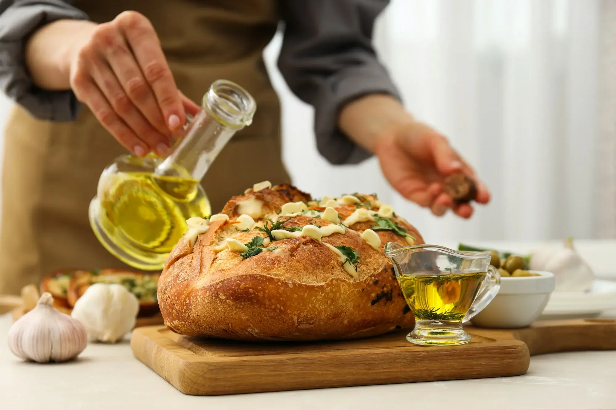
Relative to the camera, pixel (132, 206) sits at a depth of 100.3 cm.
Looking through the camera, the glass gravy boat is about 85.1 cm away.
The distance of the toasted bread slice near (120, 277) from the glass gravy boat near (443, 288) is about 42.0 cm.
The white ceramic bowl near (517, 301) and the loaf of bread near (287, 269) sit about 24.0 cm from each other.
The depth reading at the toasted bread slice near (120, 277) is 112.1 cm.
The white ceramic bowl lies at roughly 94.1 cm from the camera.
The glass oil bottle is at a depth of 99.4 cm.
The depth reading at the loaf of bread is 83.3 cm.
